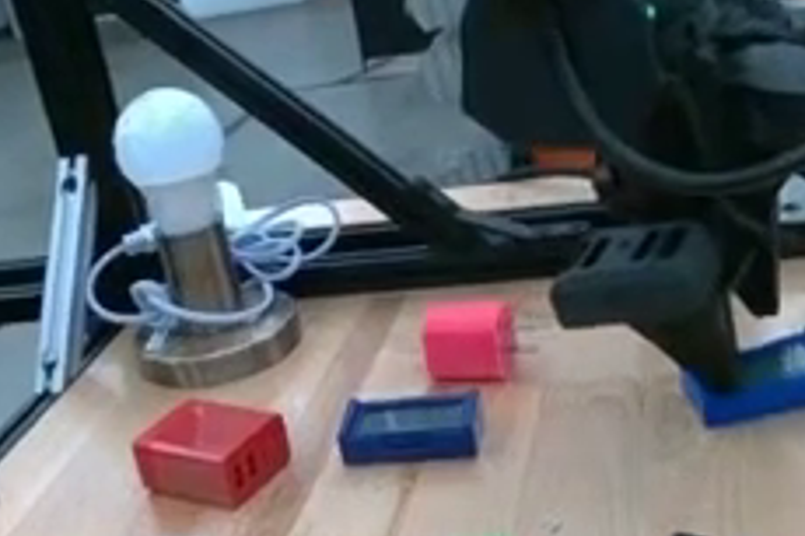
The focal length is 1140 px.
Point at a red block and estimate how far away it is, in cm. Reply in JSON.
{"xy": [218, 450], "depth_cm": 49.9}
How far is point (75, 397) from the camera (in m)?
0.643
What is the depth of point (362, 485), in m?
0.497
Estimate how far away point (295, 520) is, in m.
0.482
